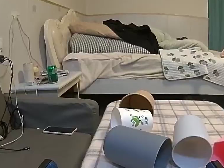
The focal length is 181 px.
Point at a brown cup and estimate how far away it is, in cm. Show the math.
Location: (137, 99)
Endpoints: (123, 97), (154, 104)
Size in the image = sqrt((154 - 123)**2 + (104 - 97)**2) = 32 px
Actual size ~ 7.8 cm
Depth = focal length * actual size / size in the image = 181 * 7.8 / 32 = 44.1 cm
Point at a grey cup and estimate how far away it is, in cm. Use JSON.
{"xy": [134, 151], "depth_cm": 26.9}
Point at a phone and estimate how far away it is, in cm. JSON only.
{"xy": [60, 129], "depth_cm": 83.7}
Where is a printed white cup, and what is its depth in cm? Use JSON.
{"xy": [133, 119], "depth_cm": 38.1}
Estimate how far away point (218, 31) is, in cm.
273.6
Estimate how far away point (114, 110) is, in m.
0.403
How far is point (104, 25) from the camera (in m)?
1.742
